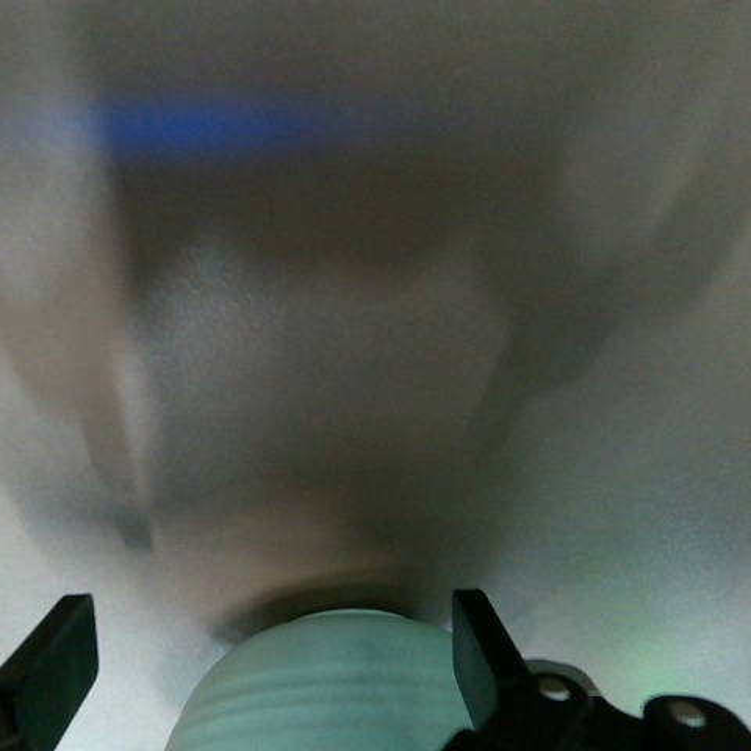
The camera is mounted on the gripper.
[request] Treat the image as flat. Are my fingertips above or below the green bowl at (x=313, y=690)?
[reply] above
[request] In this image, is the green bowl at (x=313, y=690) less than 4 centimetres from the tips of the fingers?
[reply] yes
